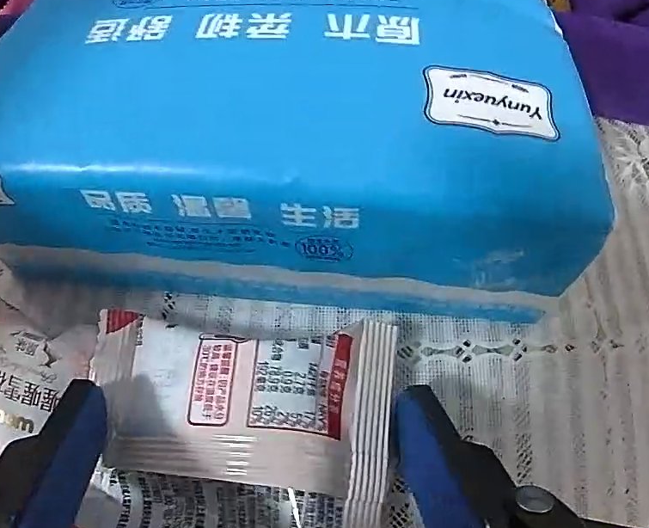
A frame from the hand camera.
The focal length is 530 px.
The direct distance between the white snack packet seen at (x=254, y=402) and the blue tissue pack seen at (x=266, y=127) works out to 2.2 inches.
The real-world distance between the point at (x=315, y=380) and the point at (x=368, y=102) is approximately 2.3 inches.
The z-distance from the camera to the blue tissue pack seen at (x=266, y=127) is 3.8 inches.
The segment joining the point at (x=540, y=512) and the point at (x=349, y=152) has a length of 2.7 inches.
